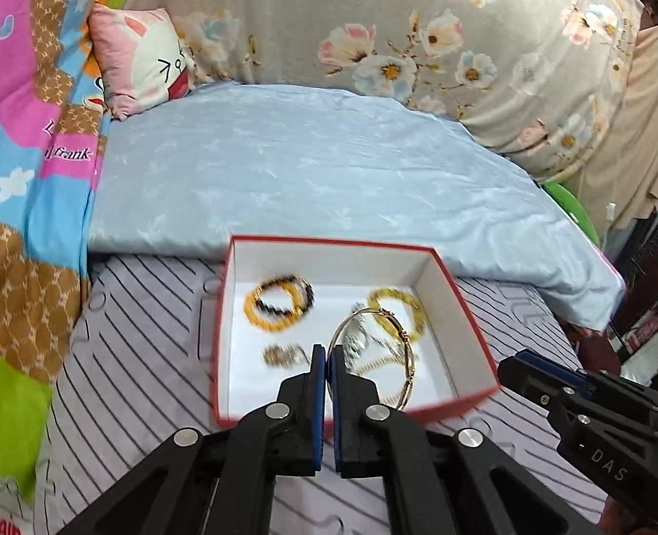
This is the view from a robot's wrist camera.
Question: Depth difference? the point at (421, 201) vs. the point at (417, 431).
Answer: approximately 41.7 centimetres

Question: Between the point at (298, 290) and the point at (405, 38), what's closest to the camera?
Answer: the point at (298, 290)

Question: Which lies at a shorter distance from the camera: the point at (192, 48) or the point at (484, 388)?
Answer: the point at (484, 388)

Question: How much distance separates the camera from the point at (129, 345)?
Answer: approximately 23.1 centimetres

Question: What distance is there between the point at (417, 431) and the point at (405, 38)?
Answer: approximately 108.0 centimetres

